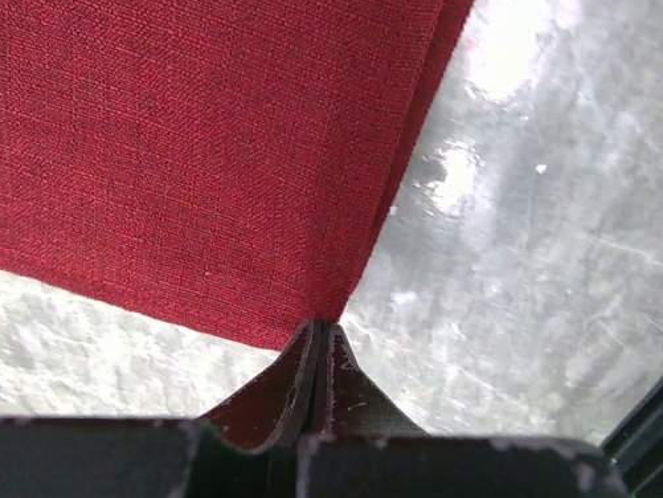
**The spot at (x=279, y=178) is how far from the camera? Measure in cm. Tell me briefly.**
15.3 centimetres from the camera.

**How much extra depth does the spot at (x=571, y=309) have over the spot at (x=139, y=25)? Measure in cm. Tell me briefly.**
The spot at (x=571, y=309) sits 3.7 centimetres further back.

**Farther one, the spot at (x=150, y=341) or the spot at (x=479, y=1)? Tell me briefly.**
The spot at (x=150, y=341) is farther.

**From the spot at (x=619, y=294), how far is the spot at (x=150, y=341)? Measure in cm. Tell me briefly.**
It's about 17.2 centimetres.

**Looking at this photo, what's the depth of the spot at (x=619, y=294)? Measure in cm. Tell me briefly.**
I'd say 16.9 centimetres.

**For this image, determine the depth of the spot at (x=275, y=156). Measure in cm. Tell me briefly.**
Somewhere near 15.0 centimetres.

